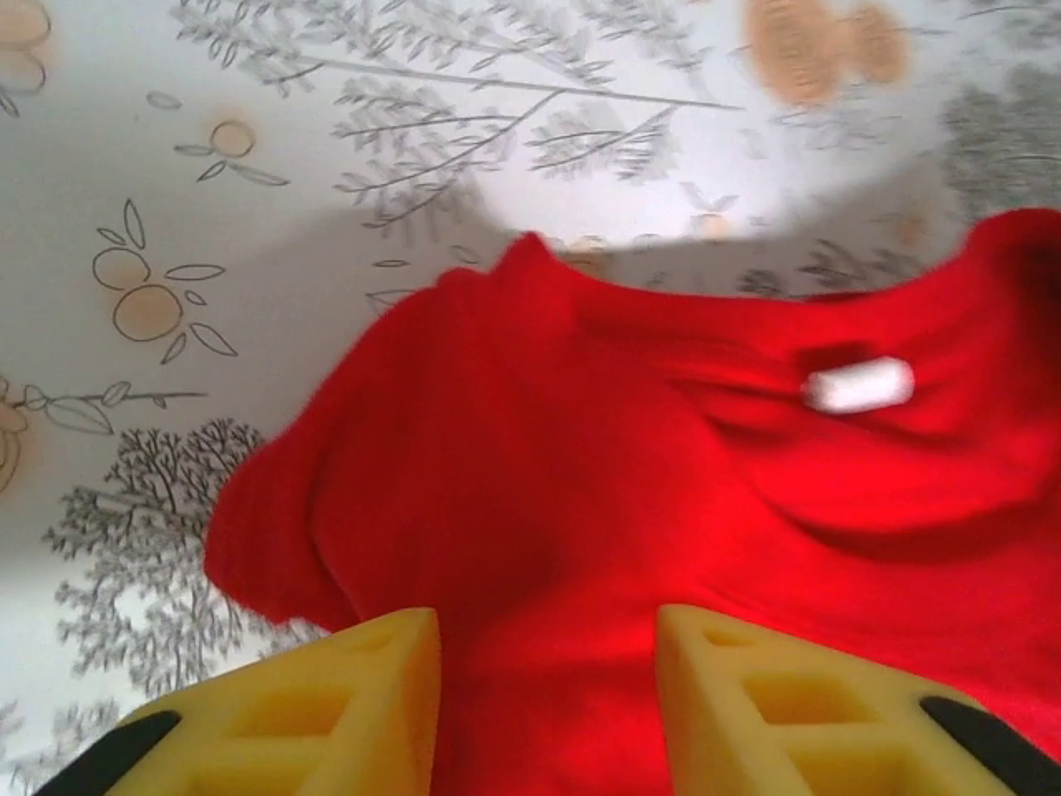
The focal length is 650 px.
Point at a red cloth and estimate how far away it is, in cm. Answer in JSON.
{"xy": [547, 499], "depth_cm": 12.4}
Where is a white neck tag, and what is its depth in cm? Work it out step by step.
Location: (861, 387)
Opposite edges: (854, 365), (865, 410)
Size in pixels = √((865 - 854)² + (410 - 365)²) = 46 px
Actual size ≈ 1.1 cm
Distance from the camera = focal length × actual size / size in pixels = 650 × 1.1 / 46 = 15.5 cm
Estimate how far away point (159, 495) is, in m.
0.131
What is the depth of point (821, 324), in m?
0.160
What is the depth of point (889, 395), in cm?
15.5
